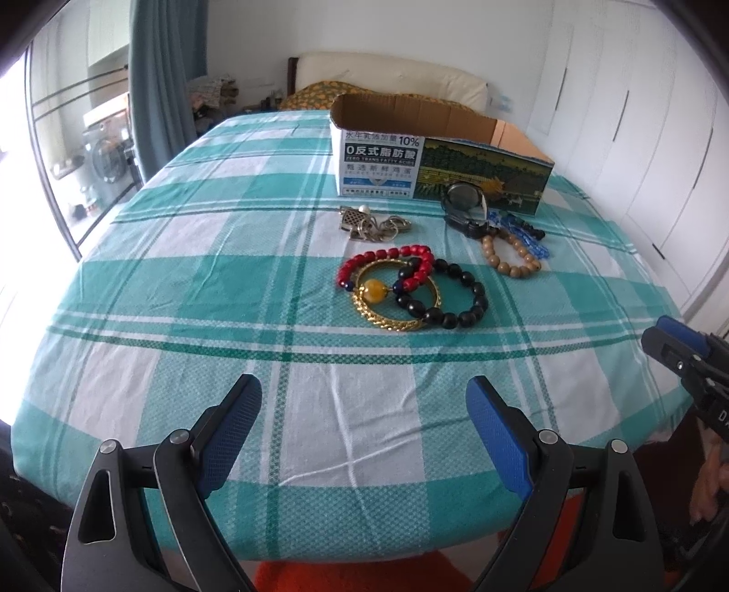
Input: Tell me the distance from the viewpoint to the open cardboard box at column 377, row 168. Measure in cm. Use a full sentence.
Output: The depth of the open cardboard box at column 377, row 168 is 27.7 cm.
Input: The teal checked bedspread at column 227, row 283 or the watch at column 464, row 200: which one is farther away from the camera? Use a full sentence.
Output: Between the watch at column 464, row 200 and the teal checked bedspread at column 227, row 283, the one that lies farther from the camera is the watch.
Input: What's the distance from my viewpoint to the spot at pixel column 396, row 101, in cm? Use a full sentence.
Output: From the viewpoint of this photo, the spot at pixel column 396, row 101 is 37.0 cm away.
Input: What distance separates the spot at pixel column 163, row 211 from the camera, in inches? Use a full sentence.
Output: The z-distance from the camera to the spot at pixel column 163, row 211 is 10.6 in.
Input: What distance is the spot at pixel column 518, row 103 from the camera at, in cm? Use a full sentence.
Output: The distance from the camera to the spot at pixel column 518, row 103 is 197.3 cm.
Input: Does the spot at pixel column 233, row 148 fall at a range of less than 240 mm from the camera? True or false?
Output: False
